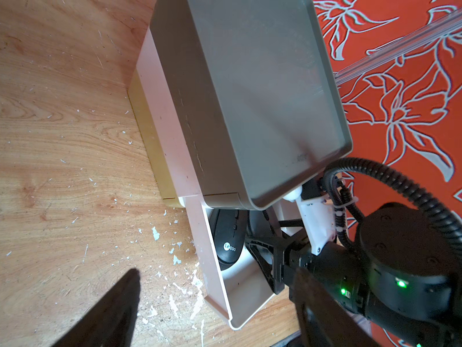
Tell me which way, left or right, the TCP should go for the black oval mouse at (227,221). right
remaining fingertip advance to the black oval mouse at (227,221) (millimetres)? 148
